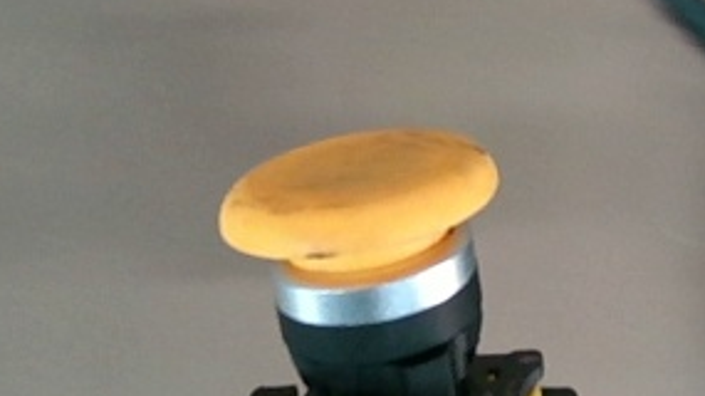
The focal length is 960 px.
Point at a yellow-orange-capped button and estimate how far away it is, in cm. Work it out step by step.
Position in the image: (345, 209)
Opposite edges: (230, 244), (492, 162)
Apparent span = sqrt((492 - 230)**2 + (244 - 162)**2) = 275 px
Physical span ~ 3.8 cm
Distance = focal length * physical span / apparent span = 960 * 3.8 / 275 = 13.3 cm
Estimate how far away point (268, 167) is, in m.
0.14
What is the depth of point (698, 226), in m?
0.27
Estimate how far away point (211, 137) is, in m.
0.26
